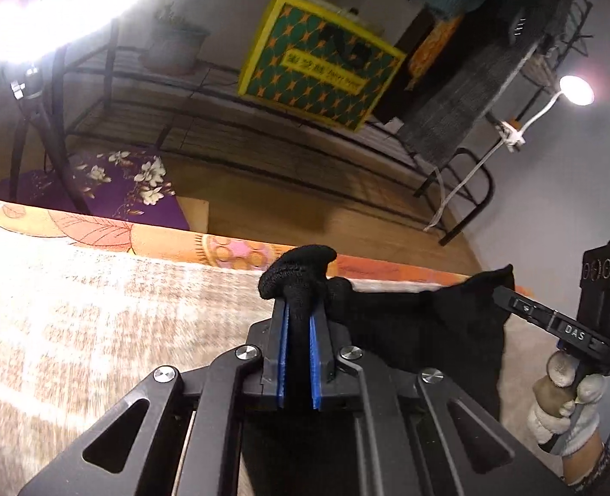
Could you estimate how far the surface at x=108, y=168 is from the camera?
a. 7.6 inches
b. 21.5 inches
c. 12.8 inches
c. 12.8 inches
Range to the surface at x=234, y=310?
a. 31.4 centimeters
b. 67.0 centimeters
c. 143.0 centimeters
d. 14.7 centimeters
d. 14.7 centimeters
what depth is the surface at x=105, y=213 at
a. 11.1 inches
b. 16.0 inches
a. 11.1 inches
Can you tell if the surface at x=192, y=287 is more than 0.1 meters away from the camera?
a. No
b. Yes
b. Yes
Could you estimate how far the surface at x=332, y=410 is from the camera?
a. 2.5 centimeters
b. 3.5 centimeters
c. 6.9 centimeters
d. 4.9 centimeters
c. 6.9 centimeters
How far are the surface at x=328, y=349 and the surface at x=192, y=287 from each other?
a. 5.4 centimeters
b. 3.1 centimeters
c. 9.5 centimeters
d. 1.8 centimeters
c. 9.5 centimeters
